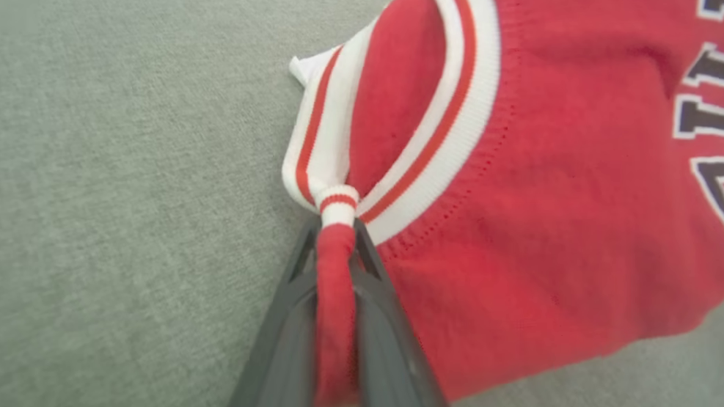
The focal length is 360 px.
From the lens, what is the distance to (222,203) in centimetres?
11.1

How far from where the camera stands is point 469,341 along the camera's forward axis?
0.314 ft

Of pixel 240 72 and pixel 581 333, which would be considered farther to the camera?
pixel 240 72

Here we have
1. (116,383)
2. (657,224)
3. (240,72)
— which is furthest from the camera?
(240,72)

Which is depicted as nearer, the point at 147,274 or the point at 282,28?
the point at 147,274

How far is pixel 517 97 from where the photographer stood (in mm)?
100

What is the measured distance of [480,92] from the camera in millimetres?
100

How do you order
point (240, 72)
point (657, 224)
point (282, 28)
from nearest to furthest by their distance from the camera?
point (657, 224), point (240, 72), point (282, 28)

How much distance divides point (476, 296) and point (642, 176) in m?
0.05

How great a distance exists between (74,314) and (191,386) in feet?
0.11

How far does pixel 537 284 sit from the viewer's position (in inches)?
3.97

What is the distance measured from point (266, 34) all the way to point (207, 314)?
162 millimetres

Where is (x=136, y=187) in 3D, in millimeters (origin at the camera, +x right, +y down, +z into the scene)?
(-70, -5, 101)

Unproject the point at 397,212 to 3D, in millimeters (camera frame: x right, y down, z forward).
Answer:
(10, 2, 104)

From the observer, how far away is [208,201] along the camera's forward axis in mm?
109

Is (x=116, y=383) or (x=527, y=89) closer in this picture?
(x=116, y=383)

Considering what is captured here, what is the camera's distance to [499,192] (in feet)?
0.33

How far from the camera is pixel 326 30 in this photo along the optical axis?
224 millimetres

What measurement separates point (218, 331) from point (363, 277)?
4.2 cm

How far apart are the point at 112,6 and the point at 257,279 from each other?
16.3 cm

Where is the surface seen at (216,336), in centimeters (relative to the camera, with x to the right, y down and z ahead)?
(-3.8, 3.5, 8.7)

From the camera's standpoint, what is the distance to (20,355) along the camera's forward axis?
2.58 inches
